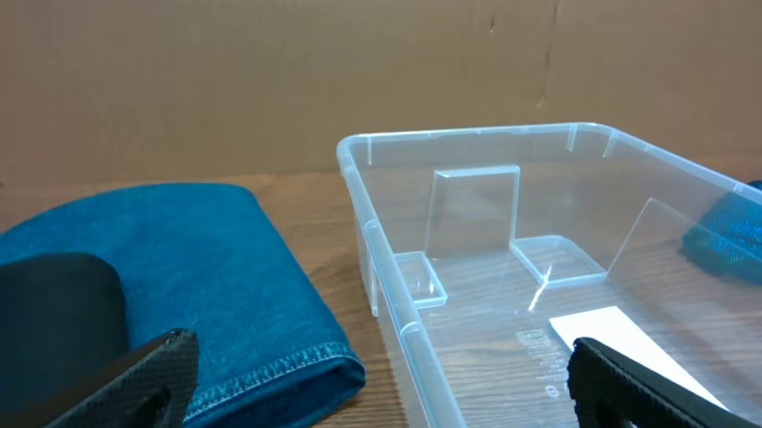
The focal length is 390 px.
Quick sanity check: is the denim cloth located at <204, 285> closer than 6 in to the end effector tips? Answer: no
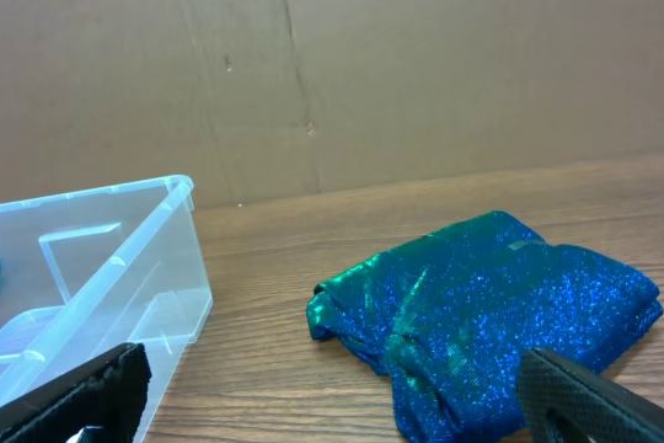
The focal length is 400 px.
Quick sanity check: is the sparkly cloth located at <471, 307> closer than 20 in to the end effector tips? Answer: yes
